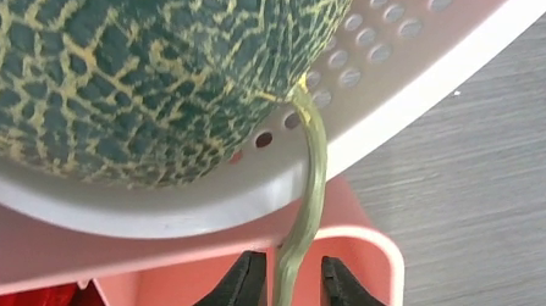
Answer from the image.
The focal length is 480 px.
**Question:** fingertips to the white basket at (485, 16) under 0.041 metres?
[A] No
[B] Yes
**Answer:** A

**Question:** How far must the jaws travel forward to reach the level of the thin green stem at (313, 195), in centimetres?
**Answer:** 1.2 centimetres

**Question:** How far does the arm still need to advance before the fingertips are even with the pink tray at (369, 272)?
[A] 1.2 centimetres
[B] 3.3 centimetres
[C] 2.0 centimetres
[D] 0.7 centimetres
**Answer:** B

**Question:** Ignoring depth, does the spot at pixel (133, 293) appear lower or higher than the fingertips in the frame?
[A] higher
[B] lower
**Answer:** B

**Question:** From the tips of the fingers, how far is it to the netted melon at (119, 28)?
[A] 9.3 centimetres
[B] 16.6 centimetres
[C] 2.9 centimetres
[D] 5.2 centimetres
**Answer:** A

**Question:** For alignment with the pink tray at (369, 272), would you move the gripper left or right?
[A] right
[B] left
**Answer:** A

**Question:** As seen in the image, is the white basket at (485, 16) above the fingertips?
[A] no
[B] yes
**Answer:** B

